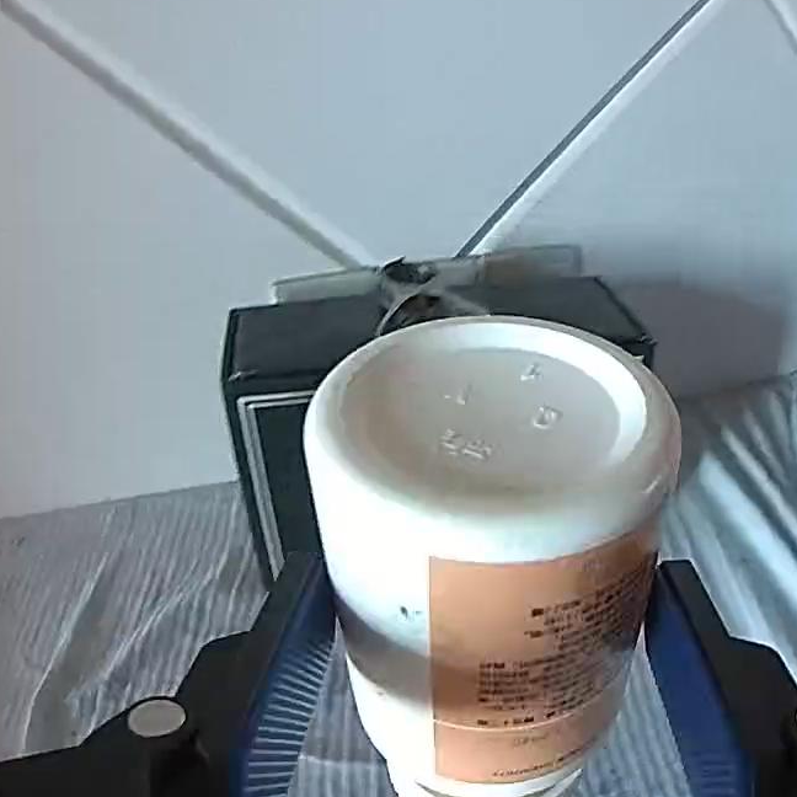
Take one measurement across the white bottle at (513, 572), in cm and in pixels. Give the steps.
Physical size ~ 4.5 cm
Opposite edges: (340, 607), (655, 544)
Apparent size = sqrt((655 - 340)**2 + (607 - 544)**2) = 321 px
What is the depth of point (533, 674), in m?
0.100
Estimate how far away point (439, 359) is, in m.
0.113
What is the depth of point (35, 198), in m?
0.457
